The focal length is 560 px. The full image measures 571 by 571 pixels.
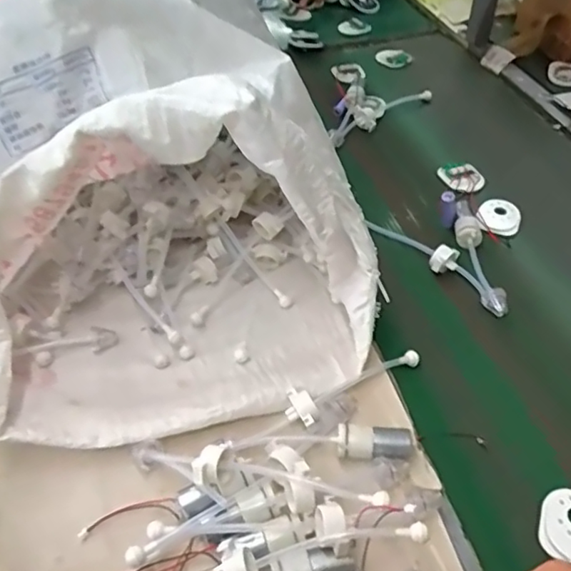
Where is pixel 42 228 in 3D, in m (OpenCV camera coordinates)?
(-0.209, -0.050, 0.485)

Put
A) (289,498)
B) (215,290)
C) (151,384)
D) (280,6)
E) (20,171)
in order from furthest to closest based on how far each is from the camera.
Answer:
(280,6) → (215,290) → (151,384) → (20,171) → (289,498)

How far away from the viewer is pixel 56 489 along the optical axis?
0.456m

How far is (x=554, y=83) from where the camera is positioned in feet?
2.968

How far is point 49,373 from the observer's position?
539 millimetres

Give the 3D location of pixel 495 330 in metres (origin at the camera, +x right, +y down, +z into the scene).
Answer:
(0.220, 0.047, 0.588)

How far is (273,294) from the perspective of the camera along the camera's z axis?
0.587 metres

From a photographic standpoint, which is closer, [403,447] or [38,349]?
[403,447]

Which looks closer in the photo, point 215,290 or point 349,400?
point 349,400

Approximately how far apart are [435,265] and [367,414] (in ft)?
0.674

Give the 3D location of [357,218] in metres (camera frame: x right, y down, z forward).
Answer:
(0.063, -0.059, 0.491)

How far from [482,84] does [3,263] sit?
791 mm

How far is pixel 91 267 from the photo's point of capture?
1.880 feet

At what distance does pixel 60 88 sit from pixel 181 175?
14.6 centimetres

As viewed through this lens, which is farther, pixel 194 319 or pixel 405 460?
pixel 194 319

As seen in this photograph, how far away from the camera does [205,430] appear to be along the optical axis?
478mm

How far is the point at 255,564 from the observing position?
0.378 metres

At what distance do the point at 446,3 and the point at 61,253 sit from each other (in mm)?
947

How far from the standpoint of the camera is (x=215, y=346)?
0.544 metres

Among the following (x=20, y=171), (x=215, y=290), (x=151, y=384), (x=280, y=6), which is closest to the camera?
(x=20, y=171)

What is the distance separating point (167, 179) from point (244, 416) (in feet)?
0.873

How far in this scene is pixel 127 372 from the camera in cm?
53.1

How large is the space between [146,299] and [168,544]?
0.245m
